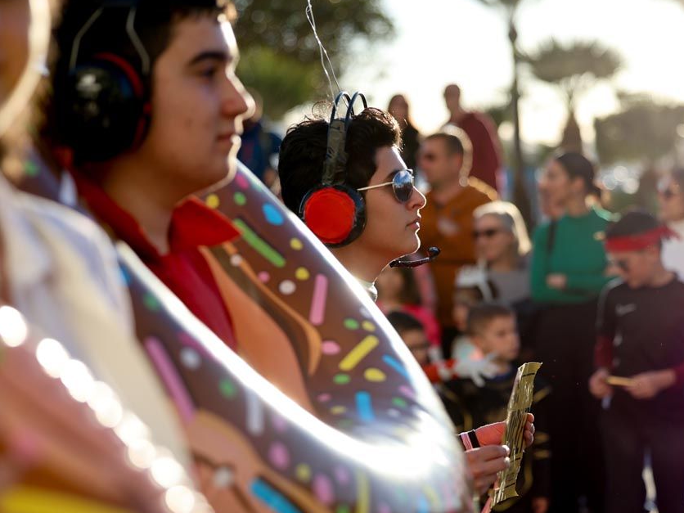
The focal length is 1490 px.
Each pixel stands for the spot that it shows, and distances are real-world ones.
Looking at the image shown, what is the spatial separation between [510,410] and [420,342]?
340 cm

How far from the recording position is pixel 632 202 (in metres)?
20.8

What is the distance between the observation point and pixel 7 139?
1.07m

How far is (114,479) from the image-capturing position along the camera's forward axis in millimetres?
777

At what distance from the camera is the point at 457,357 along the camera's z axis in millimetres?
6216

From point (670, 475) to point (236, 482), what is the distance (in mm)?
5129

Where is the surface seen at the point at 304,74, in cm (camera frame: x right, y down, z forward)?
(-72, -352, 2899)

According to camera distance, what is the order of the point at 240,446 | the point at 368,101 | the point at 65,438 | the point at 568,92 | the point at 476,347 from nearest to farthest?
1. the point at 65,438
2. the point at 240,446
3. the point at 368,101
4. the point at 476,347
5. the point at 568,92

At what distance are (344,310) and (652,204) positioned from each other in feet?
44.0

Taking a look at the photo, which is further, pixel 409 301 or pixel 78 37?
pixel 409 301

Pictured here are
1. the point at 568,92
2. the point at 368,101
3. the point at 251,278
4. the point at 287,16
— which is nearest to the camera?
the point at 251,278

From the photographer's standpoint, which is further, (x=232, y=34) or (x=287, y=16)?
(x=287, y=16)

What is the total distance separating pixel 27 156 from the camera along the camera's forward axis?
112 cm

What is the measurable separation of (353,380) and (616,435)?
15.5 ft

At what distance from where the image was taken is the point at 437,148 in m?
7.09

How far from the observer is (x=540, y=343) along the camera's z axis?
6.98m

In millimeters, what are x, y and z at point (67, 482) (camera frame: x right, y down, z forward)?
(-138, 114, 753)

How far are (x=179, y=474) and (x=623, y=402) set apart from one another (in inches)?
213

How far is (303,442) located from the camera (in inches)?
47.9

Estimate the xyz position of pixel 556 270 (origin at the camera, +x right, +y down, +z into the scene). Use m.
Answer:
(1.02, 0.07, 7.04)

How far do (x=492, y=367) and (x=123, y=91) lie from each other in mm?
4503

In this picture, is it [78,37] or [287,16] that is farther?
[287,16]

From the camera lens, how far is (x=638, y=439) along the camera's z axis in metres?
6.09
